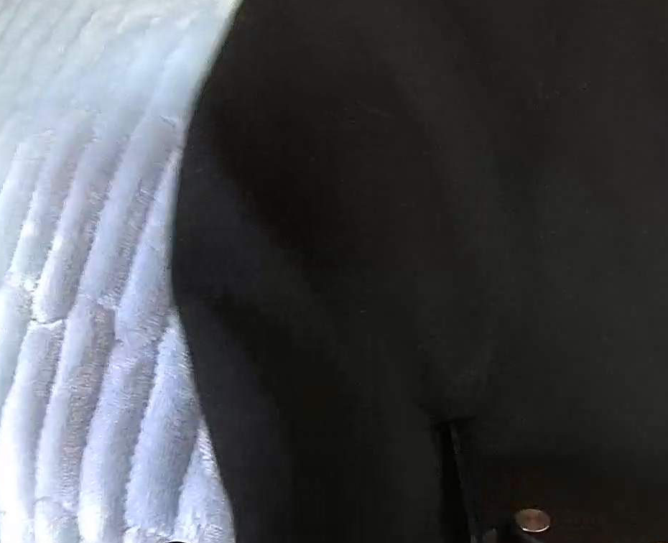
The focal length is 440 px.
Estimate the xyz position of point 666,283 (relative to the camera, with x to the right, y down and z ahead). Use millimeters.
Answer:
(112, 1, 120)

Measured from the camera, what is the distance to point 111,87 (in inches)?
6.38

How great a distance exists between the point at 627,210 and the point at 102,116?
203mm

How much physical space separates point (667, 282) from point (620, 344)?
0.098ft

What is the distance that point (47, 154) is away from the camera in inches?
6.09

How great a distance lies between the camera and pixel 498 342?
12.2cm

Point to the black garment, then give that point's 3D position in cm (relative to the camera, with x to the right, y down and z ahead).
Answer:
(514, 207), at (5.5, -2.1, 12.7)

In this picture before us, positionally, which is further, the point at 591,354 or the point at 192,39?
the point at 192,39

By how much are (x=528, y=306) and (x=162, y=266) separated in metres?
0.123

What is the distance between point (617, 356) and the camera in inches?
4.68

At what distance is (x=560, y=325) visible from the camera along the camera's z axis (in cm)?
12.2

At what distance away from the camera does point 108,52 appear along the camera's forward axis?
6.53 inches

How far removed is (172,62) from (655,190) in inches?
7.73

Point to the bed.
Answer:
(11,265)

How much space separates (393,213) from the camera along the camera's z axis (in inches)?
4.99

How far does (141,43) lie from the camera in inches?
6.62

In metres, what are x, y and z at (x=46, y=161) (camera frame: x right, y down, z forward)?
(-0.123, -0.049, 0.154)
